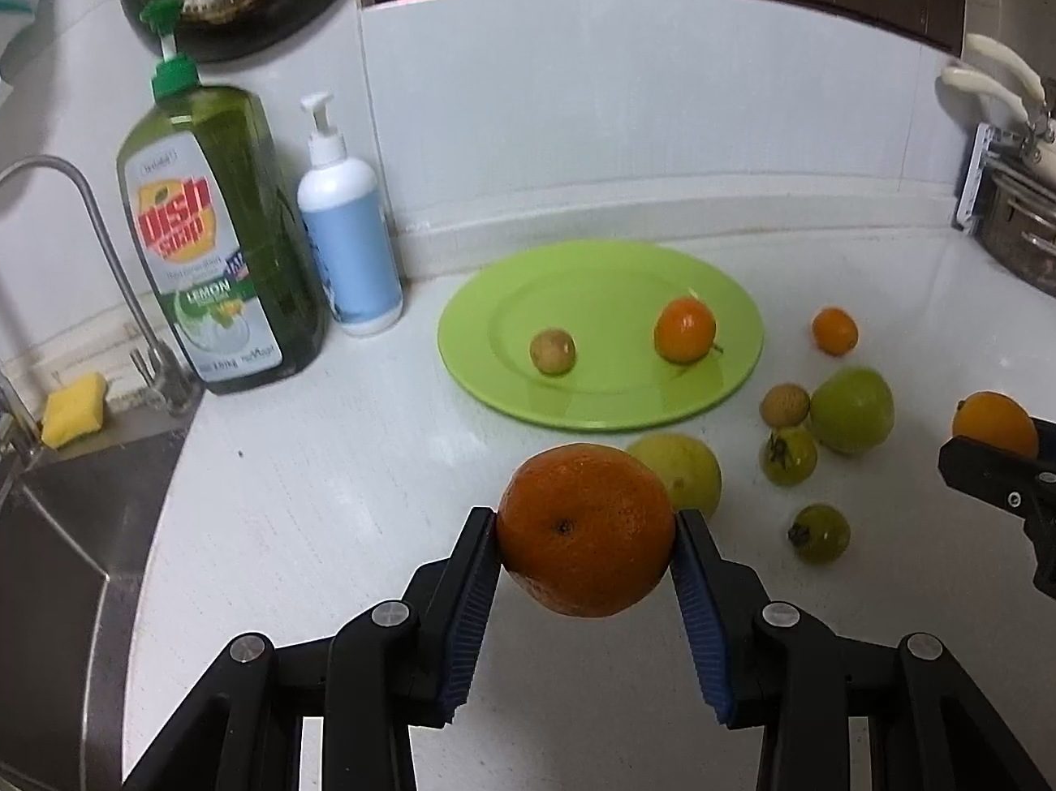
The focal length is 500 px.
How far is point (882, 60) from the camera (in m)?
0.38
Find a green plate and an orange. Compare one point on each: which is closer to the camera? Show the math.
Green plate: pixel (605, 291), depth: about 38.1 cm
Orange: pixel (583, 518), depth: about 10.1 cm
Depths: 10.1 < 38.1
Closer: orange
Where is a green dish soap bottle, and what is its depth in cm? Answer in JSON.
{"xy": [213, 225], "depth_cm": 23.2}
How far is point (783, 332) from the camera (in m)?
0.35
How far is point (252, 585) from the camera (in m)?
0.20
